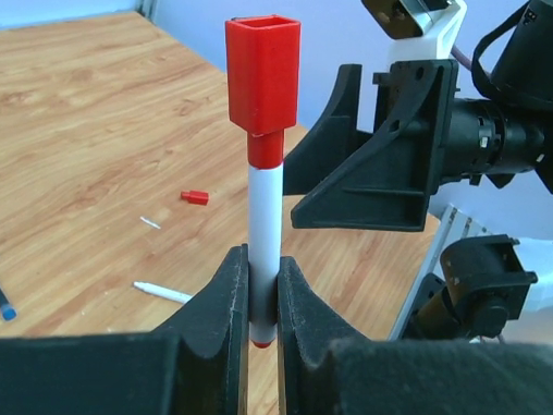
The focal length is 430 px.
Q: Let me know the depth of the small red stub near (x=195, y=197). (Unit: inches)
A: 20.7 inches
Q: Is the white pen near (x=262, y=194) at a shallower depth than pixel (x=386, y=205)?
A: yep
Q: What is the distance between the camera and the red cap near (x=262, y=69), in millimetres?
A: 87 millimetres
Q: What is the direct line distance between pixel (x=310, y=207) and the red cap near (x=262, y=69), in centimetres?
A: 16.9 centimetres
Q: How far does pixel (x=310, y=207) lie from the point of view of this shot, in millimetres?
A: 252 millimetres
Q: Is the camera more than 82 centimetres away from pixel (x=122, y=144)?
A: nope
